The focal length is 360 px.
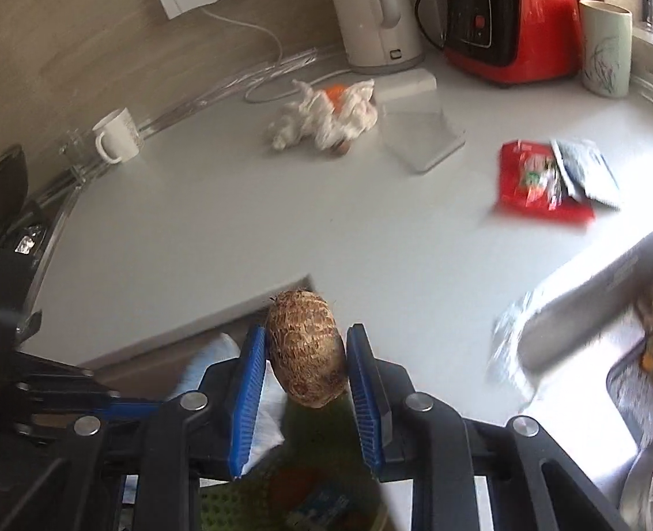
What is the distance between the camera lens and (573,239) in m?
0.247

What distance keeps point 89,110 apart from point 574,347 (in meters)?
0.905

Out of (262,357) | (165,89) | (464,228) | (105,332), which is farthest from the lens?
(165,89)

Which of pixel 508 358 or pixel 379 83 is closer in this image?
pixel 508 358

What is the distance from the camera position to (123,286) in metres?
0.365

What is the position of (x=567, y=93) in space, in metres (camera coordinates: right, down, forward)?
(0.358, -0.242, 0.385)

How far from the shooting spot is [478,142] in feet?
1.185

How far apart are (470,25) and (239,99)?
1.532 feet

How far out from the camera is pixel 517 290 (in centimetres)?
23.7

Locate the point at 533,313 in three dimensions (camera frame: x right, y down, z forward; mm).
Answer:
(148, 36, 222)

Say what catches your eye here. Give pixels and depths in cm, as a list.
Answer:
- dark sachet (545,181): 28.5 cm
- crumpled white wad (327,119): 39.8 cm

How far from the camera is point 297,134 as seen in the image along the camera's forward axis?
436 mm

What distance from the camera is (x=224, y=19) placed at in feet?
1.817

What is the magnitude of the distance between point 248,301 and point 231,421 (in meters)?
0.237

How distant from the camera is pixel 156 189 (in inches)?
19.56

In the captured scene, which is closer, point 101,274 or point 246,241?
point 246,241

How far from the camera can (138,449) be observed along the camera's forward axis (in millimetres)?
62

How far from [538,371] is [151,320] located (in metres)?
0.333
